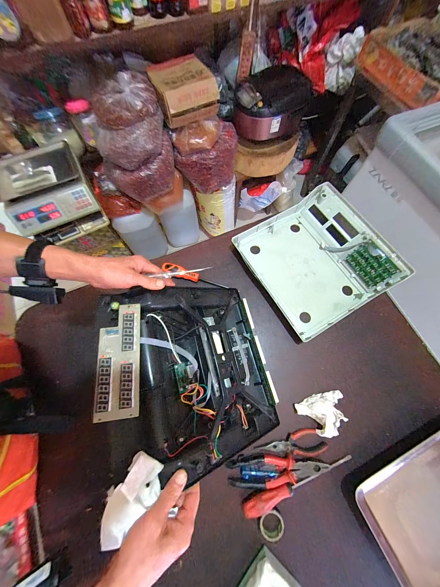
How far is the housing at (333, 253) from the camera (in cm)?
58.2
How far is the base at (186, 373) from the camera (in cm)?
40.5
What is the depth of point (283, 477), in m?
0.427
